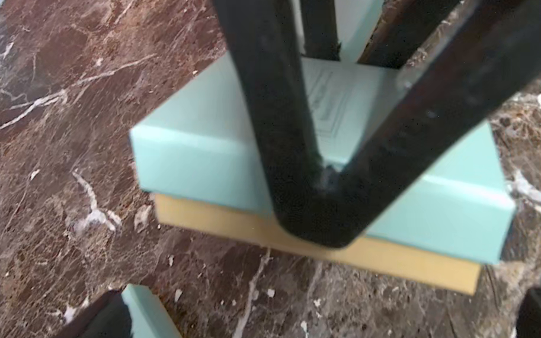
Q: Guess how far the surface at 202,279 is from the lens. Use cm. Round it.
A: 26 centimetres
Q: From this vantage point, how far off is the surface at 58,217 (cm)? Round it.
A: 33 centimetres
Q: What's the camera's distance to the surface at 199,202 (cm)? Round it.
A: 9 centimetres
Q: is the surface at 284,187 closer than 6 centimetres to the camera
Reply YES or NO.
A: NO
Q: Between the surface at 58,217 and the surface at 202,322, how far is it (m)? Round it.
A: 0.15 metres
